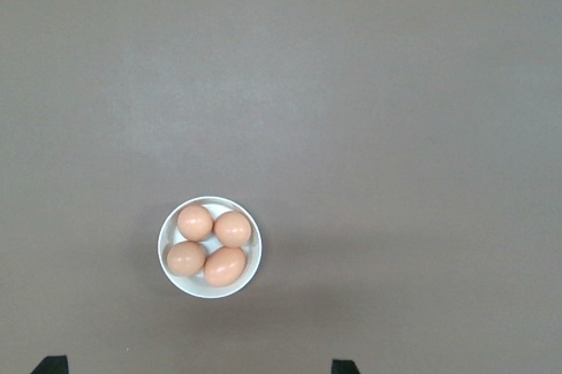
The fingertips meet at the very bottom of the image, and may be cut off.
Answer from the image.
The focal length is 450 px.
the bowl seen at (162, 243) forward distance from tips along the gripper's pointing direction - 37 centimetres
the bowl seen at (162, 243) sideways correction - Left 7 centimetres
